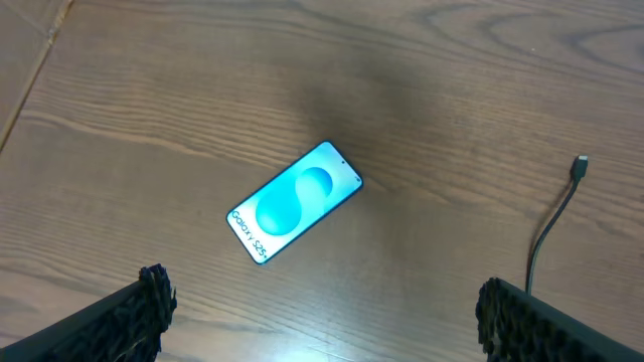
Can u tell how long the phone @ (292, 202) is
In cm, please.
approx. 15.8 centimeters

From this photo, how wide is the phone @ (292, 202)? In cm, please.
approx. 7.4 centimeters

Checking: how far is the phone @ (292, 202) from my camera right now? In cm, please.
approx. 39.1 centimeters

